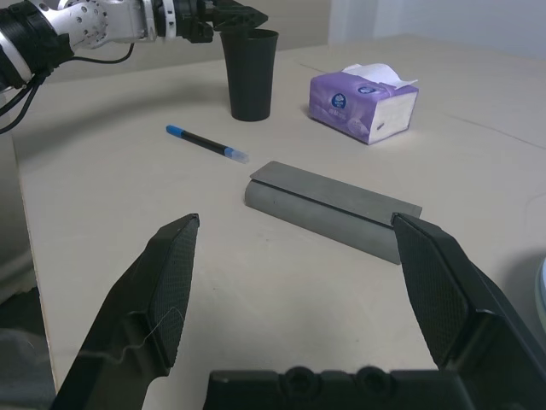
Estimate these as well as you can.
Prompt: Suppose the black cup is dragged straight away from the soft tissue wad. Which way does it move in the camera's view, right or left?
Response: left

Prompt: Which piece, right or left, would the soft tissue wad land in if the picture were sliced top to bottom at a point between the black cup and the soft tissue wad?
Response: right

